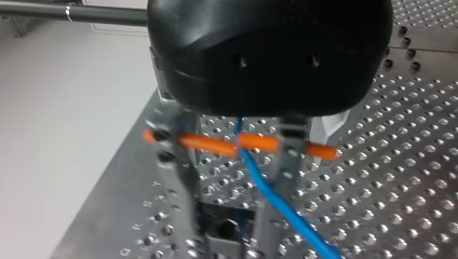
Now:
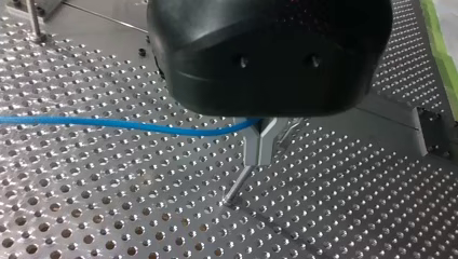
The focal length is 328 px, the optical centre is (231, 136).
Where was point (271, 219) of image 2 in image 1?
out of view
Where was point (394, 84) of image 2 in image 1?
out of view
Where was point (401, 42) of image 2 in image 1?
out of view
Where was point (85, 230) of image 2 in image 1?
out of view
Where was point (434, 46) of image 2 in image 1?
out of view
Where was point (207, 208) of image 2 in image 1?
out of view
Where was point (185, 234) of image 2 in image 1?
out of view
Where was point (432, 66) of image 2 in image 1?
out of view
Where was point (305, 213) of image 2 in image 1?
out of view
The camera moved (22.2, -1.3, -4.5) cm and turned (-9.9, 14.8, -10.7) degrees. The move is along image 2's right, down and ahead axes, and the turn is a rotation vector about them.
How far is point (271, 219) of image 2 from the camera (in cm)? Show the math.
Same point in image 1: out of view, so can't triangulate
Depth ≈ 36.4 cm
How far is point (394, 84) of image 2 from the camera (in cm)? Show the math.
Same point in image 1: out of view, so can't triangulate
Depth ≈ 59.1 cm
